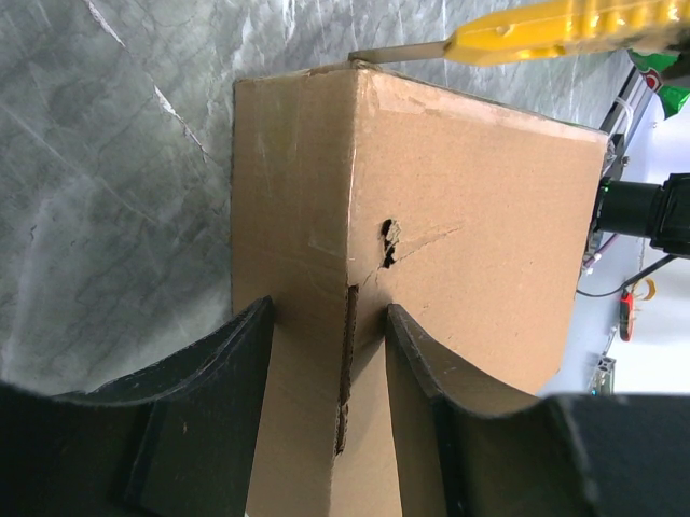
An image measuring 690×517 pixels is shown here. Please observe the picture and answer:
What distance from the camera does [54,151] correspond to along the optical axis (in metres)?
0.12

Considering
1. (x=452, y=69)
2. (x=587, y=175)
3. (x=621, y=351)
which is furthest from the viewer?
(x=621, y=351)

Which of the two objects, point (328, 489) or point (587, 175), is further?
point (587, 175)

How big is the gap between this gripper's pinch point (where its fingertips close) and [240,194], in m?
0.05

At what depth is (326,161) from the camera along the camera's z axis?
12.2 cm

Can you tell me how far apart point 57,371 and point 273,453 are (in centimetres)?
8.1

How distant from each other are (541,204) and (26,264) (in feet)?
0.75

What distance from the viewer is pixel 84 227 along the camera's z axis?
5.01 inches

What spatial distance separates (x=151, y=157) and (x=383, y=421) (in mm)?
124

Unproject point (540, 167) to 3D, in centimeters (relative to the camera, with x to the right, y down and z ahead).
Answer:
(10.0, -4.8, 21.4)

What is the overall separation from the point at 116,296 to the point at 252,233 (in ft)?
0.16

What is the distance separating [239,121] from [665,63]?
1.497ft

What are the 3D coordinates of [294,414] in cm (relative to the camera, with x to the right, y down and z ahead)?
(-1.7, 5.5, 15.0)

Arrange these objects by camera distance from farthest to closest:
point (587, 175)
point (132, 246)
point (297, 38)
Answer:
point (587, 175)
point (297, 38)
point (132, 246)

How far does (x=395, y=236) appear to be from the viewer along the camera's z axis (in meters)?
0.14

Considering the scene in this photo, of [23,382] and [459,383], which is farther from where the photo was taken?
[23,382]

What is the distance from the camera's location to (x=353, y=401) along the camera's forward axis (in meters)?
0.14

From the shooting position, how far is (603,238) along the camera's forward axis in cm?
60.9

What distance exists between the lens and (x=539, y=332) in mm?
278

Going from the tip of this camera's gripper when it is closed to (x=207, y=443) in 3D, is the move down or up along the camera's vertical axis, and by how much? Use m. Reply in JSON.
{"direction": "down", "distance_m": 0.017}

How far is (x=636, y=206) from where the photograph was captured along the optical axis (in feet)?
1.54

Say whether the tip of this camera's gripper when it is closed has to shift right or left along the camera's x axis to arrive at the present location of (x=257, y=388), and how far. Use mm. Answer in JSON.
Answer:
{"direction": "left", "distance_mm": 19}

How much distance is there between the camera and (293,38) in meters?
0.17

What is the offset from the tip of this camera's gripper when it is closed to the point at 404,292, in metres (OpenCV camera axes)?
(0.028, -0.007, 0.001)

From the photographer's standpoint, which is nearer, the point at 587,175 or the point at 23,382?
the point at 23,382

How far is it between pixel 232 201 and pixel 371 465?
0.373 ft

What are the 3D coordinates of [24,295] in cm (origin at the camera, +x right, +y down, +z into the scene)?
(-9.2, 1.0, 12.0)
